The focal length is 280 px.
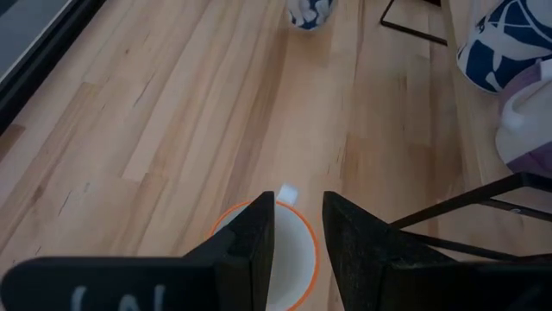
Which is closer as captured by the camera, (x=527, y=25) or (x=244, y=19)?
(x=527, y=25)

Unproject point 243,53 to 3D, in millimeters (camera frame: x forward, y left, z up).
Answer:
(420, 52, 158)

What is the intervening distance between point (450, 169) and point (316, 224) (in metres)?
0.231

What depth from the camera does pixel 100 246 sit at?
0.914 feet

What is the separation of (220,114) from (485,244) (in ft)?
1.297

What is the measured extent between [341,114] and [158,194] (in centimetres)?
26.9

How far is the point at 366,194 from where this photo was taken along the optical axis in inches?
14.38

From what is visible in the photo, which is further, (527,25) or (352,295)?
(527,25)

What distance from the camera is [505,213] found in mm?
400

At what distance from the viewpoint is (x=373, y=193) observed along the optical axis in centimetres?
36.7

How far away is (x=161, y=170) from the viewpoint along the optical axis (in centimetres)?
32.3

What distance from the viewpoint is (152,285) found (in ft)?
0.114

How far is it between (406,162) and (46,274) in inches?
16.64

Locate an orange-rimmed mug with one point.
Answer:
[275,250]

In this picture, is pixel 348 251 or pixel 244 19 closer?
pixel 348 251

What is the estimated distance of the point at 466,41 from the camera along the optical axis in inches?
10.94

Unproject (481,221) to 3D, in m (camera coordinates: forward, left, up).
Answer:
(0.386, -0.284, -0.087)

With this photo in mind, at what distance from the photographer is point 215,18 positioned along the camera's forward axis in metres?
0.439
